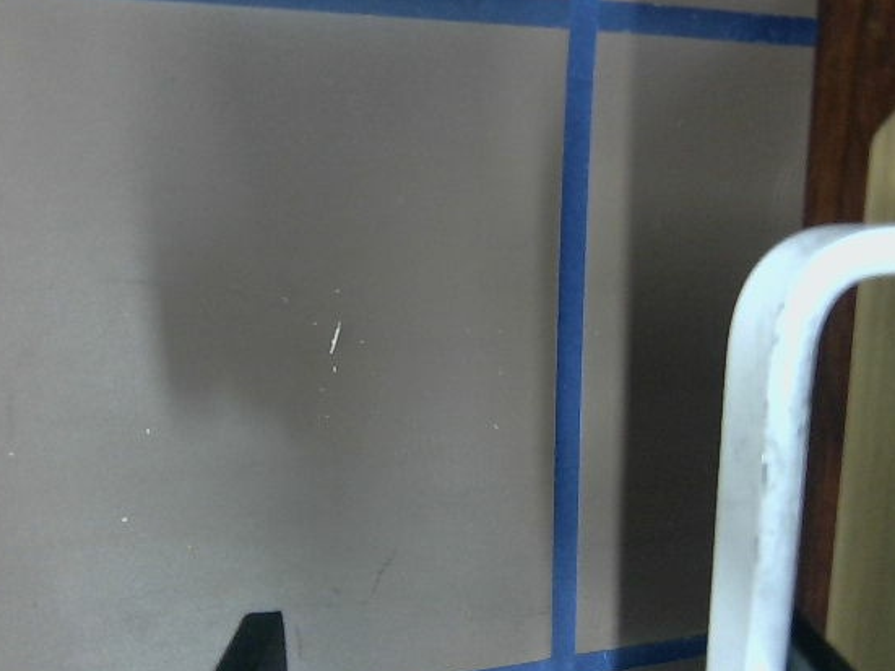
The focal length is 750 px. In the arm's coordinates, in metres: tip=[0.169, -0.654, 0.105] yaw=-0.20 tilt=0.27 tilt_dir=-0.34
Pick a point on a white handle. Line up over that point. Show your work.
White handle: at (764, 449)
Going straight down, the gripper lands at: (406, 473)
Error right in the image ~ 0.047 m
Error up in the image ~ 0.039 m
Image right, in the arm's axes = (cos(yaw), sin(yaw)) = (cos(-0.20), sin(-0.20)) = (0.980, -0.199)
Image up, in the arm's axes = (-sin(yaw), cos(yaw)) = (0.199, 0.980)
Move = error right * image right + error up * image up = 0.047 * (0.980, -0.199) + 0.039 * (0.199, 0.980) = (0.054, 0.029) m
New position = tip + move = (0.169, -0.654) + (0.054, 0.029) = (0.223, -0.625) m
Length of the move = sqrt(0.054**2 + 0.029**2) = 0.061 m
Lined up to begin with (within 0.02 m)? 0.061 >= 0.02, so no
